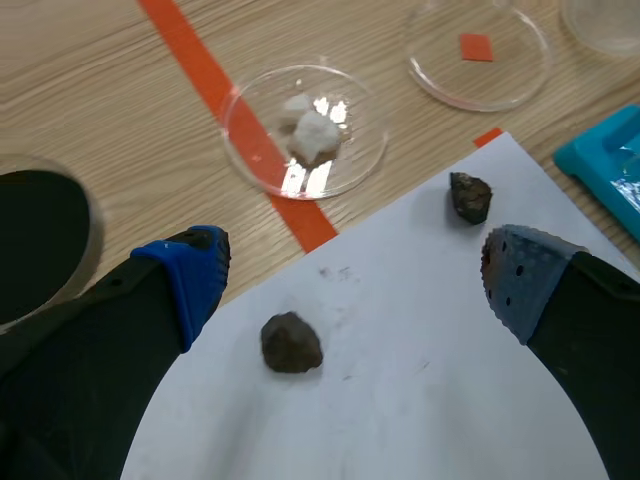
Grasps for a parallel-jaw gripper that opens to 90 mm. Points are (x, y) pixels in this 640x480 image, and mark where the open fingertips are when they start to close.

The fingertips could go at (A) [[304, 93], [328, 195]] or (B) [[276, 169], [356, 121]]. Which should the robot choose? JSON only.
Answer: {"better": "B", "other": "blocked"}

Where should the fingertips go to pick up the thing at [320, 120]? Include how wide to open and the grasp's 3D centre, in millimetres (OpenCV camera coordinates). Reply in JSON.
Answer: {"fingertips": [[274, 175], [353, 110]], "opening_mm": 61, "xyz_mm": [-4, -57, 214]}

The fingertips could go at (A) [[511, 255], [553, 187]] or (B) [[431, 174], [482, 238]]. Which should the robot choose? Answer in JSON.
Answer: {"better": "B", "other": "misses"}

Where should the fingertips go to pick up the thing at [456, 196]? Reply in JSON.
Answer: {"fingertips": [[435, 242], [490, 171]]}

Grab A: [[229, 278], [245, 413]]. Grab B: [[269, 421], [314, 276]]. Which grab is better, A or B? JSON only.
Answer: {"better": "B", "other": "misses"}

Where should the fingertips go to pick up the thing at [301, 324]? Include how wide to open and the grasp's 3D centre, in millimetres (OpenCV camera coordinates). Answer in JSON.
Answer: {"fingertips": [[239, 362], [339, 325]], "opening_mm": 47, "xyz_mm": [-15, 43, 175]}

